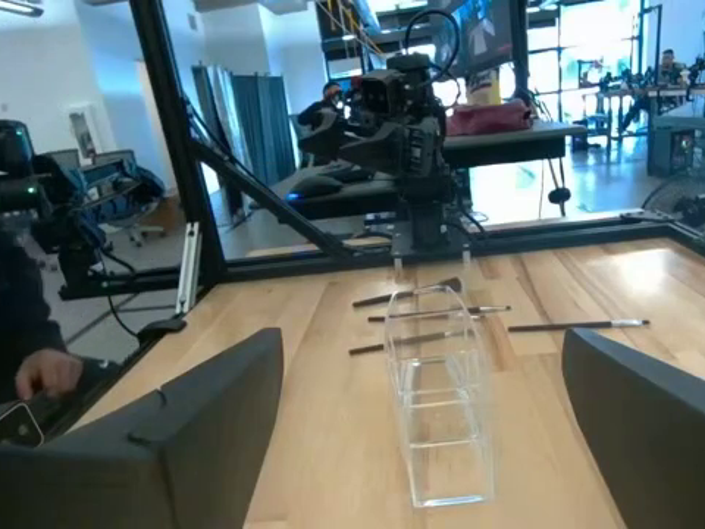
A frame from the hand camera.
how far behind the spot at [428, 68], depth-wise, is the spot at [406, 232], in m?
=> It's 0.20 m deeper.
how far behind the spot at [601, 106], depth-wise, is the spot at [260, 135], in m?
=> It's 0.95 m deeper.
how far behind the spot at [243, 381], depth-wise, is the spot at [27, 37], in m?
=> It's 4.29 m deeper.
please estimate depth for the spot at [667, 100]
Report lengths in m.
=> I'd estimate 4.00 m.
